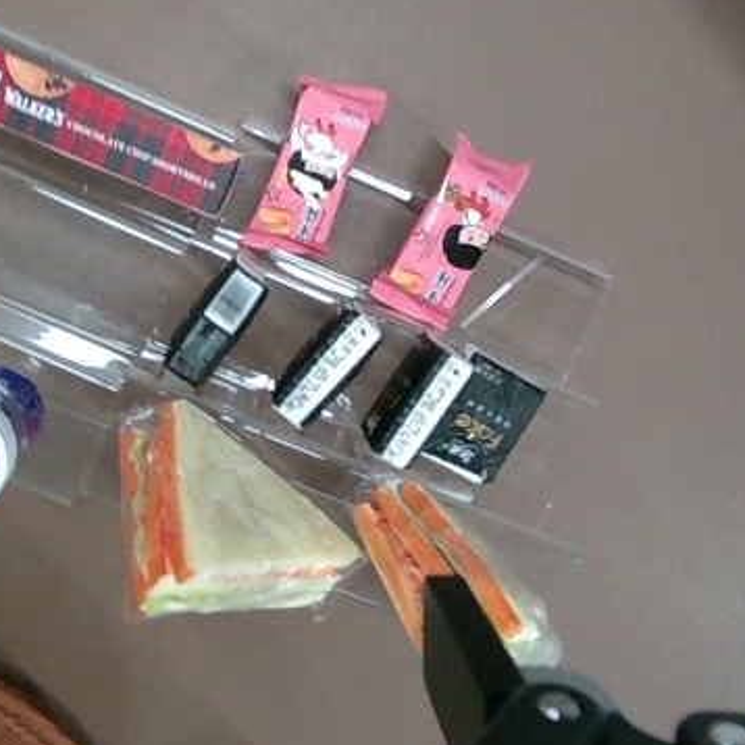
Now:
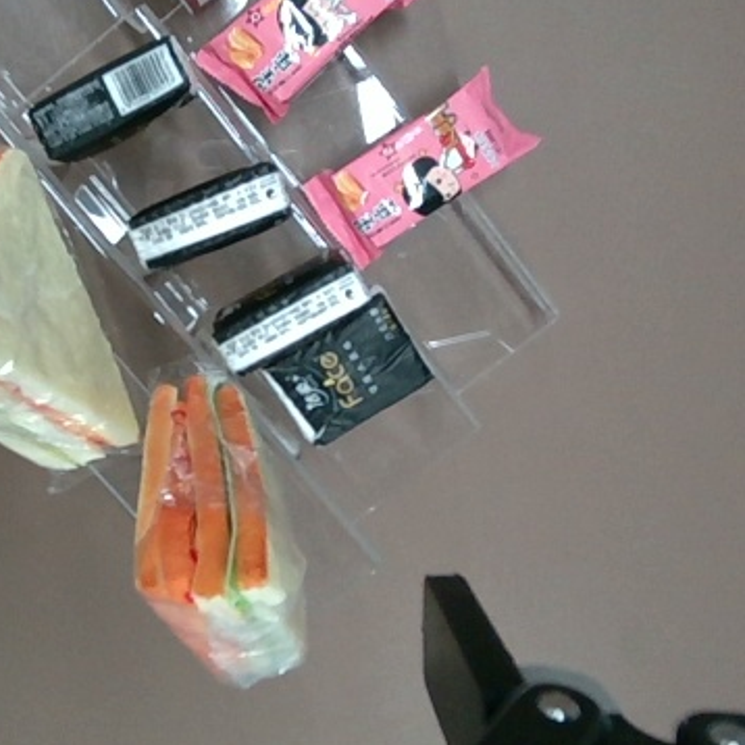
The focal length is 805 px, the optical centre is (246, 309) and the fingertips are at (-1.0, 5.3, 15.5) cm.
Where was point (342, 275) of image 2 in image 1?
[445, 362]
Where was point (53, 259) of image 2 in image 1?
[244, 464]
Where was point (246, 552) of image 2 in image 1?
[495, 611]
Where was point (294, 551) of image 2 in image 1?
[522, 587]
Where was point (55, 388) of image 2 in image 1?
[296, 556]
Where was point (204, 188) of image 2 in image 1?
[313, 350]
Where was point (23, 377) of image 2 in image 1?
[277, 563]
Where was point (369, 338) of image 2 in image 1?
[484, 389]
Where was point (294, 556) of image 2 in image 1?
[527, 594]
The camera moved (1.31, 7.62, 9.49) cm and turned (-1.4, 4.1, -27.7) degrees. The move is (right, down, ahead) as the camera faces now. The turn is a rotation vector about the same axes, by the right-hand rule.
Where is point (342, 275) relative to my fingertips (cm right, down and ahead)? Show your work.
Match in image 1: (445, 362)
Lens distortion: small
Corrected for the turn = (445, 362) rotated by (1.4, -4.1, 27.7) degrees = (345, 414)
Parallax in y = 414 - 275 = 139 px
Pixels from centre = 414 - 309 = 105 px
Depth = (focal length × move down - pixels from centre × move ahead) / parallax = (805 × 7.62 - 105 × 9.49) / 139 = (6134.1 - 996.45) / 139 = 5137.65 / 139 = 37.0 cm
Right of the camera = (x - centre x) × depth / focal length = (342 - 246) × 37.0 / 805 = 4.4 cm
Down from the camera = (y - centre y) × depth / focal length = (275 - 309) × 37.0 / 805 = -1.6 cm
From the fingertips = (right, down, depth) - fingertips = (4.4, -1.6, 37.0) - (-1.0, 5.3, 15.5) = (5.4, -6.9, 21.5) cm
Between the fingers? no
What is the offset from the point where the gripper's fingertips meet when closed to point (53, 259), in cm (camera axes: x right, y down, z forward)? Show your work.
Match in image 1: (244, 464)
Lens distortion: small
Corrected for the turn = (244, 464) rotated by (1.4, -4.1, 27.7) degrees = (121, 413)
Parallax in y = 413 - 259 = 154 px
Pixels from centre = 413 - 309 = 104 px
Depth = (focal length × move down - pixels from centre × move ahead) / parallax = (805 × 7.62 - 104 × 9.49) / 154 = (6134.1 - 986.96) / 154 = 5147.14 / 154 = 33.4 cm
Right of the camera = (x - centre x) × depth / focal length = (53 - 246) × 33.4 / 805 = -8.0 cm
Down from the camera = (y - centre y) × depth / focal length = (259 - 309) × 33.4 / 805 = -2.1 cm
From the fingertips = (right, down, depth) - fingertips = (-8.0, -2.1, 33.4) - (-1.0, 5.3, 15.5) = (-7.0, -7.4, 17.9) cm
Between the fingers? no
